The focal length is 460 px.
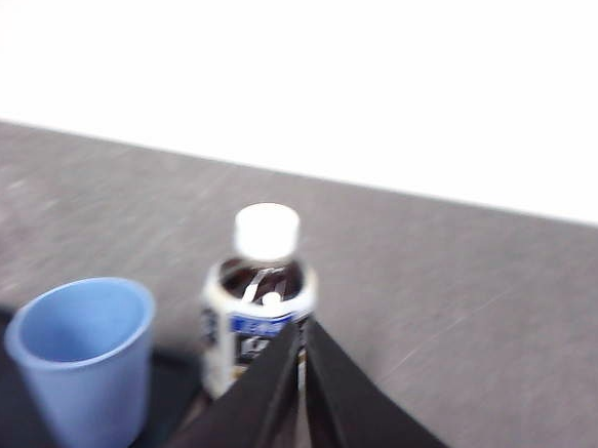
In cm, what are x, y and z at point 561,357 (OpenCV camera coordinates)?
(25.9, 13.2, 45.9)

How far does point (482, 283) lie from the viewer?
552mm

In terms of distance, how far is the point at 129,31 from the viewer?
0.709m

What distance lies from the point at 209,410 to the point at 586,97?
70.6 cm

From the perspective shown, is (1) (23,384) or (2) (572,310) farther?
(2) (572,310)

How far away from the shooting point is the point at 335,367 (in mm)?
94

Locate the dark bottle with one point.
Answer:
[257, 299]

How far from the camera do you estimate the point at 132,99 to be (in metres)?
0.766

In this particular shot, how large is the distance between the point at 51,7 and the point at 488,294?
2.464ft

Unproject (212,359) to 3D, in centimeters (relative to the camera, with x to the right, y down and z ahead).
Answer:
(-4.6, 7.3, 25.0)

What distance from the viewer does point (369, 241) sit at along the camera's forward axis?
61.0cm

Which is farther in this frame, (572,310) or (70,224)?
(70,224)

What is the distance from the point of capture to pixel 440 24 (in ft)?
2.024

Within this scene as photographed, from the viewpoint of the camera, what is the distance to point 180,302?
0.477 m

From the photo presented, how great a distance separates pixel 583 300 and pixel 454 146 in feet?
0.901

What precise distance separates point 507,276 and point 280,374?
1.785 ft

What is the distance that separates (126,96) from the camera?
2.510ft

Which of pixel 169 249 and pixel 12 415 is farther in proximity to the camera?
pixel 169 249
